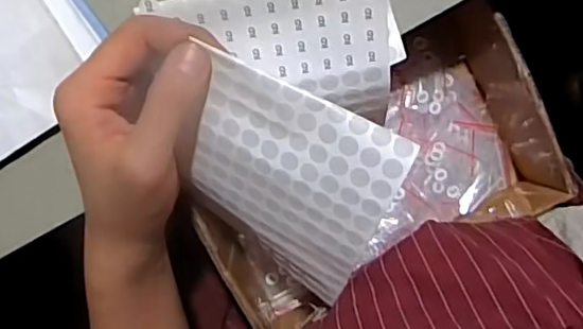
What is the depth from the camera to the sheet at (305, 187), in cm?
32.5
